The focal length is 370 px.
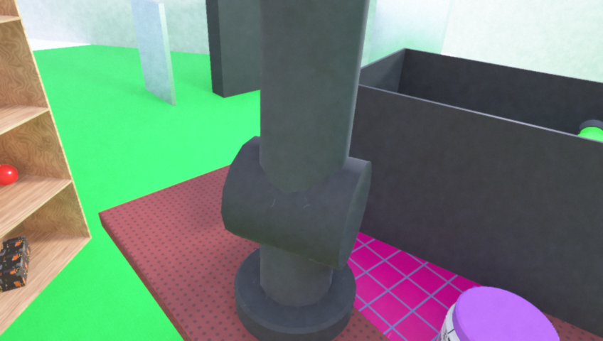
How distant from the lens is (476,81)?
2.013 feet

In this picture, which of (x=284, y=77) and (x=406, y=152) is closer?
(x=284, y=77)

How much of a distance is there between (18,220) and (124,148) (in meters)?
1.043

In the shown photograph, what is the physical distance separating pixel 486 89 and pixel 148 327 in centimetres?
112.0

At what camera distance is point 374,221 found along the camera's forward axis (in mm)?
529

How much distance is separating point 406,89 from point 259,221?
47.0 cm

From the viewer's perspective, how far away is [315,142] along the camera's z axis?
0.957ft

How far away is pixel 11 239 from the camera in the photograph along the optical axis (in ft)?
4.313

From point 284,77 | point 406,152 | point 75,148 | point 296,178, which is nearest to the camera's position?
point 284,77

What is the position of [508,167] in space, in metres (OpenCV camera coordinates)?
(0.224, -0.003, 0.397)

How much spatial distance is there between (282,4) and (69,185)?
1358 millimetres

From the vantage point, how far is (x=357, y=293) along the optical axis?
45.2 cm

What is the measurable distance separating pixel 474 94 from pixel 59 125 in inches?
97.64

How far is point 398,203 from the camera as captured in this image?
0.494 meters

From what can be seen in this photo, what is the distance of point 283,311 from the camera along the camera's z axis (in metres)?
0.383

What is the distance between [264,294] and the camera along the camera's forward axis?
1.315 feet

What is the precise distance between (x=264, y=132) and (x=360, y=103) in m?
0.196

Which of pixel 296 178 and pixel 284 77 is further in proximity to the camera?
pixel 296 178

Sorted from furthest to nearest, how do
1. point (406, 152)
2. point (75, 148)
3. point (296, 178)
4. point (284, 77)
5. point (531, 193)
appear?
point (75, 148), point (406, 152), point (531, 193), point (296, 178), point (284, 77)

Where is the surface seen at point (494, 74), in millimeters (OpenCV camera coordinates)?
(313, -156, 595)

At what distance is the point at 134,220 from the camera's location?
0.550 meters

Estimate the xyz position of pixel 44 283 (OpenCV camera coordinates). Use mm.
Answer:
(-871, 382, 1241)
